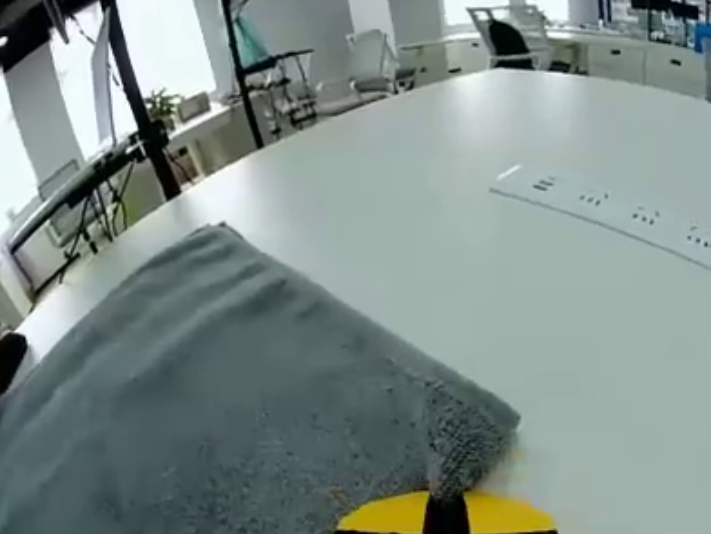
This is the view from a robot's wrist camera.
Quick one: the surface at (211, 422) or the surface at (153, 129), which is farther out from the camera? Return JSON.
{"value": "surface at (153, 129)"}
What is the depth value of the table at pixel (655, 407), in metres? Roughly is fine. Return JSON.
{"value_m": 0.11}
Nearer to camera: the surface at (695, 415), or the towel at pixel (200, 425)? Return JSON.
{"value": "surface at (695, 415)"}
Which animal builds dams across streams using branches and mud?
The beaver
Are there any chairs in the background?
Yes, there are.
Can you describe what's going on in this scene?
A gray cloth lies on a white tabletop, with yellow and black gripper parts at the bottom edge of the view. A white strip with socket openings is on the right. Behind the table is a bright room with office chairs, cabinets and windows.
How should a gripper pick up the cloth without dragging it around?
Pinch it firmly near a corner and lift it slowly straight up.
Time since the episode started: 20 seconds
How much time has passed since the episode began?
20 seconds
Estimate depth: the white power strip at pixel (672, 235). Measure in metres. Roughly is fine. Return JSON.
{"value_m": 0.18}
